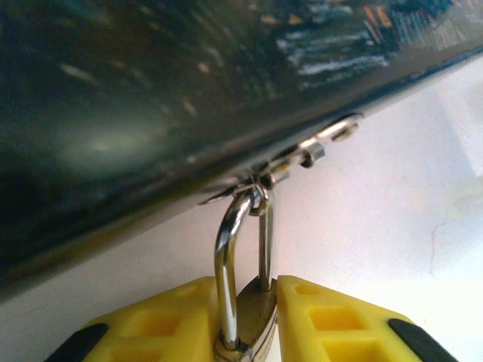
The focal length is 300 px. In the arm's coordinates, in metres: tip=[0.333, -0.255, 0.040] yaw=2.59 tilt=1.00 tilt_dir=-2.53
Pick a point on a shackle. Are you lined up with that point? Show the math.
Shackle: at (226, 249)
Spot straight below the gripper: (247, 289)
Gap right in the picture ~ -0.023 m
Gap up in the picture ~ 0.006 m
Picture right, in the arm's axes = (cos(yaw), sin(yaw)) = (cos(2.59), sin(2.59)) = (-0.852, 0.524)
Picture up, in the arm's axes = (-sin(yaw), cos(yaw)) = (-0.524, -0.852)
Move = gap right * picture right + gap up * picture up = -0.023 * (-0.852, 0.524) + 0.006 * (-0.524, -0.852) = (0.016, -0.017) m
Goal = tip + move = (0.333, -0.255) + (0.016, -0.017) = (0.349, -0.272) m
Distance to move = sqrt(0.016**2 + (-0.017)**2) = 0.023 m
Lined up (within 0.02 m)? 0.023 >= 0.02, so no
